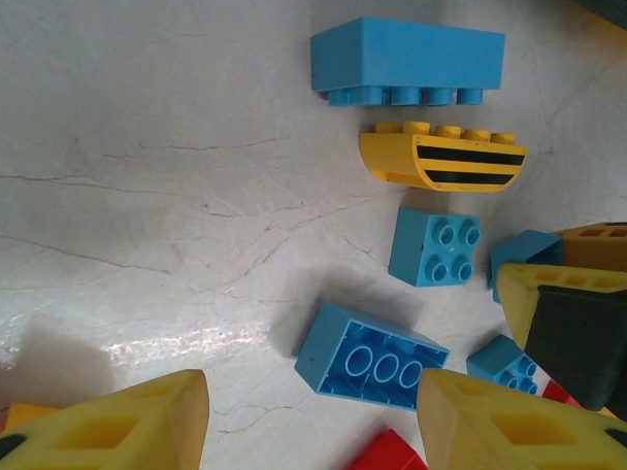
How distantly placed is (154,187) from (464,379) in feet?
0.343

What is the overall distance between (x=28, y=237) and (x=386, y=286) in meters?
0.139

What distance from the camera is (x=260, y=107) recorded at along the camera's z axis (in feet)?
0.461

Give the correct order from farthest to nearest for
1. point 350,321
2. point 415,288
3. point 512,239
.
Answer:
point 512,239 > point 415,288 > point 350,321

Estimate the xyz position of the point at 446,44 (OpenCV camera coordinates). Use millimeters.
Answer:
(44, -63, 134)

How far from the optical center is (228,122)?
0.136m

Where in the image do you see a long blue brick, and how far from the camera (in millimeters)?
(408, 57), 128 millimeters

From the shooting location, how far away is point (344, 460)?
0.659 ft

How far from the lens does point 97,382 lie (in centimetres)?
13.4

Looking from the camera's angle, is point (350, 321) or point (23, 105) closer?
point (23, 105)

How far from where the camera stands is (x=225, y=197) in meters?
0.141

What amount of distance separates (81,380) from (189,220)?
0.064 meters

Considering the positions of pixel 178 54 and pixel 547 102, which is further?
pixel 547 102

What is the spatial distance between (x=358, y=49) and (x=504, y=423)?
10.4 cm

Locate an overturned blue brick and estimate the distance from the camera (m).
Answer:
[371, 357], 0.163 m

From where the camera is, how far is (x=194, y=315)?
145mm

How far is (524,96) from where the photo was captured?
0.673 feet

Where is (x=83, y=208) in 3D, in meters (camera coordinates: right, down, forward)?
(-0.070, -0.008, 0.121)

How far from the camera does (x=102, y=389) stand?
135 mm
